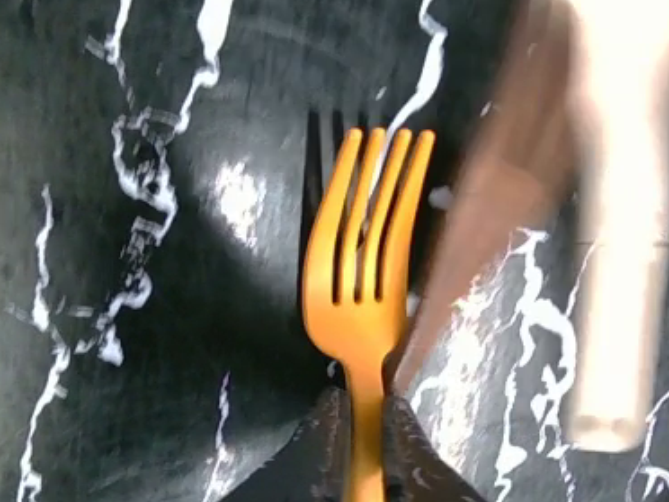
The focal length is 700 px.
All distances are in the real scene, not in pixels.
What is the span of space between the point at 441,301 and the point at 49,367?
7.9cm

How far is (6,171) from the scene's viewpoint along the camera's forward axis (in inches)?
4.85

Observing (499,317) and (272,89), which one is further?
(499,317)

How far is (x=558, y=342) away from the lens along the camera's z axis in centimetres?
16.8

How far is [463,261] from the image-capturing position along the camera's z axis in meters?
0.15

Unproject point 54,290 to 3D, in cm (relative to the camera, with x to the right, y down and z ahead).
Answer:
(-5.0, 0.7, 13.0)

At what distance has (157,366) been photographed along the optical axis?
0.454ft

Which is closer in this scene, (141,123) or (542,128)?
(141,123)

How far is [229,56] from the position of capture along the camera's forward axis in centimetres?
13.1

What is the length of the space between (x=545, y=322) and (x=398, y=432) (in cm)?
6.1

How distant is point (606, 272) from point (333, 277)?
0.07 metres

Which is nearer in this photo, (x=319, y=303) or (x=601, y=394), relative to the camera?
(x=319, y=303)

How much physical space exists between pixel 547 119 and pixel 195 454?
10.4 centimetres

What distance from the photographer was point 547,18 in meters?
0.15

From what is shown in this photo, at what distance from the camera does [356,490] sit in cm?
14.3

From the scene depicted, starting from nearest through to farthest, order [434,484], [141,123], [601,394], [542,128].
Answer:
[434,484] < [141,123] < [542,128] < [601,394]

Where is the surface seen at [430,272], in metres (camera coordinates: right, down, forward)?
(0.021, 0.005, 0.149)

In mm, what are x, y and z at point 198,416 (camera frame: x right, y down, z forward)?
(-28, 34, 143)

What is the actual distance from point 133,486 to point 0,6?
0.297 ft

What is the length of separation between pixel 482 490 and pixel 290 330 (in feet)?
0.21

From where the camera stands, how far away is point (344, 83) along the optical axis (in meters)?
0.14

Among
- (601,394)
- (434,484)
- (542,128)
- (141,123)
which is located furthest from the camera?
(601,394)

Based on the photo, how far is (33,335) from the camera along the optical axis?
0.13m
